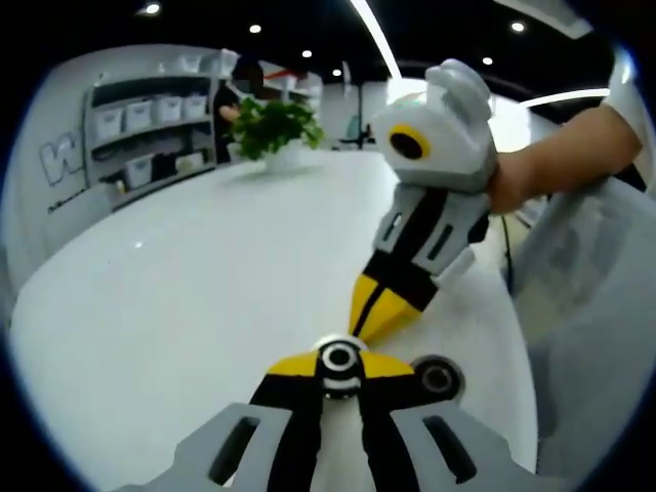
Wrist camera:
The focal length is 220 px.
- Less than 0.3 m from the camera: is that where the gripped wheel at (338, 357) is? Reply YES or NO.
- YES
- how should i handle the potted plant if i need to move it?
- hold it by the white pot and keep it upright so the leaves don't get crushed.
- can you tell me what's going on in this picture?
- two grippers with yellow and black fingers are working on small round parts on a white table, with a hand holding one gripper and a plant and shelves in the background.
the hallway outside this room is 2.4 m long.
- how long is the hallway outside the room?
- the hallway is 2.4 m long.
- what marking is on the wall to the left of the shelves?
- there's a big outlined letter w with some smaller dark lettering below it.
